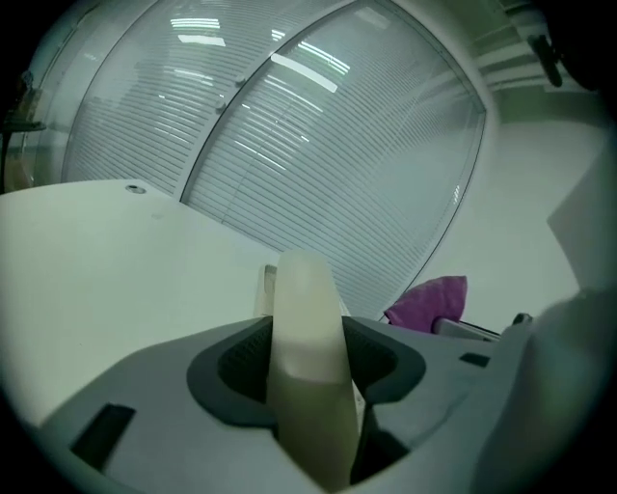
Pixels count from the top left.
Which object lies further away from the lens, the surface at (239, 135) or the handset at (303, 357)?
surface at (239, 135)
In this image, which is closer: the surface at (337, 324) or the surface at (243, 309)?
surface at (337, 324)
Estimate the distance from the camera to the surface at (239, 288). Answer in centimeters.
25.1
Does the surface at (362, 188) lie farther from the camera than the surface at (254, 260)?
yes
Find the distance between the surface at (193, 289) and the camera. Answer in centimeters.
18.3
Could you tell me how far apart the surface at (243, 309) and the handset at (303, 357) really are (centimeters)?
17.7
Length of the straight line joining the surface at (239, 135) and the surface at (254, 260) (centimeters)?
40.3
